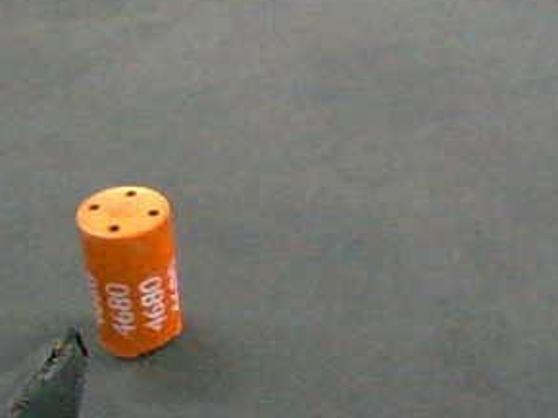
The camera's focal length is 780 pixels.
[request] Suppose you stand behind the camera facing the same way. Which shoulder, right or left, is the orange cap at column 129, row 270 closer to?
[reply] Left
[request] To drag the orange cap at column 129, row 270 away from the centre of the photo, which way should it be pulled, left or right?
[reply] Left
